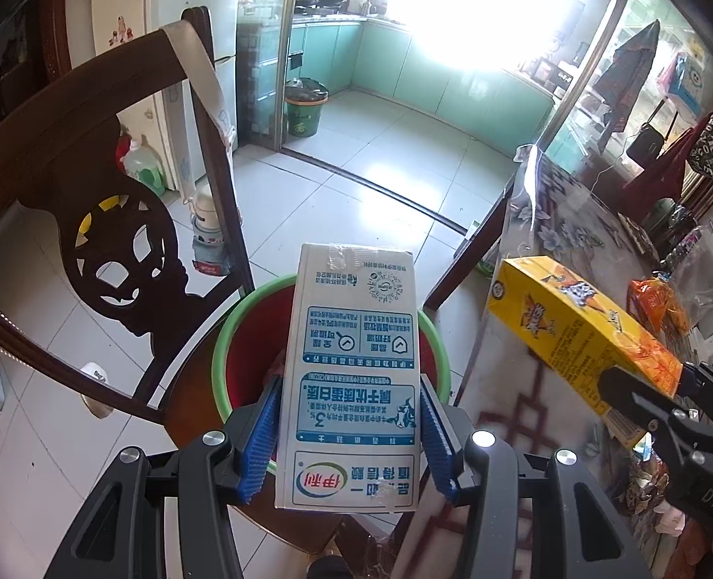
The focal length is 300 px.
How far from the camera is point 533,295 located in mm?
140

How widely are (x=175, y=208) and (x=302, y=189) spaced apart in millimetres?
647

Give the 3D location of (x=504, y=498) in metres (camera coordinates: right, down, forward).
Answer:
(0.035, 0.047, 0.049)

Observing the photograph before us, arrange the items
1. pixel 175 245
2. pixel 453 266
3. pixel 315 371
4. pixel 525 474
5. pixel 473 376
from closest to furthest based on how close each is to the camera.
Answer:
pixel 525 474 < pixel 315 371 < pixel 473 376 < pixel 175 245 < pixel 453 266

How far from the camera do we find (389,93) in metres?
2.262

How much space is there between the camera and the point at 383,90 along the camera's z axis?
2.264 m

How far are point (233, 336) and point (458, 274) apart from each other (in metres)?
0.837

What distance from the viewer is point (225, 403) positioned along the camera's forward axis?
0.242 meters

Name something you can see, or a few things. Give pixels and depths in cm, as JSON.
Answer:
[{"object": "tea carton", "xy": [580, 331], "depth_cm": 11.5}]

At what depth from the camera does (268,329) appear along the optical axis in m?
0.357

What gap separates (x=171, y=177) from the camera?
1.165 m

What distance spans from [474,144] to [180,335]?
2.508m

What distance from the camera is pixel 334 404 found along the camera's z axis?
0.320 feet

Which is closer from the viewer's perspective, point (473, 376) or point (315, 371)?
point (315, 371)

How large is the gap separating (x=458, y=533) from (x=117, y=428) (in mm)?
1060

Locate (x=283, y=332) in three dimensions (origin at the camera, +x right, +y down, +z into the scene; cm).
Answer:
(-10.0, 5.8, 39.1)

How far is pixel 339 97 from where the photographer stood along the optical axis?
2164 millimetres

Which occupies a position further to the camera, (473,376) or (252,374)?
(252,374)
